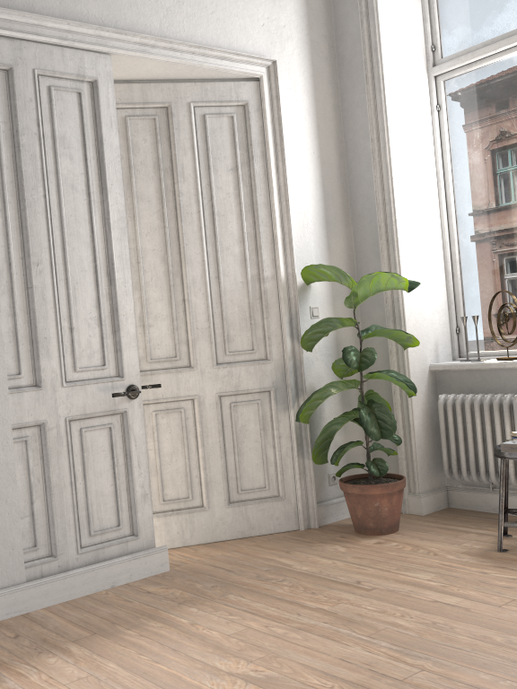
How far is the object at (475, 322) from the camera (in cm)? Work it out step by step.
Opposite edges: (476, 315), (478, 361)
Physical size ≈ 28.9 cm
Size in pixels = √((478 − 476)² + (361 − 315)²) = 46 px
Focal length ≈ 800 px
Distance from the camera = focal length × physical size / size in pixels = 800 × 28.9 / 46 = 502.6 cm
